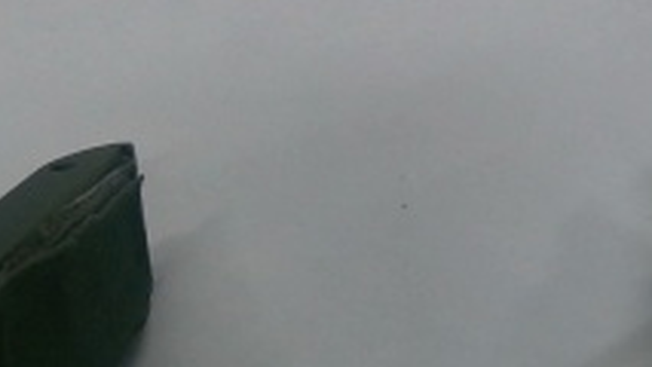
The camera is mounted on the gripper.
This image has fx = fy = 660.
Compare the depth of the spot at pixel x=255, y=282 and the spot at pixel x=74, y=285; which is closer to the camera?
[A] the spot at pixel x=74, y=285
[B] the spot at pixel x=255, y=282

[A] the spot at pixel x=74, y=285

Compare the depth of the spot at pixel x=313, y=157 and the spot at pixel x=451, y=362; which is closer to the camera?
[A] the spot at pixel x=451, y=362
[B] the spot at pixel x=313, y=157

[A] the spot at pixel x=451, y=362

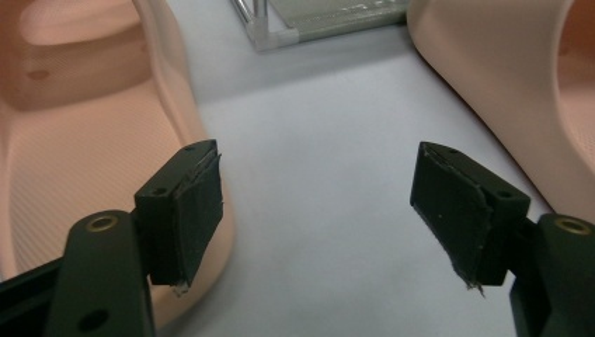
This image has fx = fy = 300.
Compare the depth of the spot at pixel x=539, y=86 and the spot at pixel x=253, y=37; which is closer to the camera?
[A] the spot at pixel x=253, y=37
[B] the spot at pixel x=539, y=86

[B] the spot at pixel x=539, y=86

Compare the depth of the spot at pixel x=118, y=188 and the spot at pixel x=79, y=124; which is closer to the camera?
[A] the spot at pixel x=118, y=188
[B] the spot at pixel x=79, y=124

[A] the spot at pixel x=118, y=188

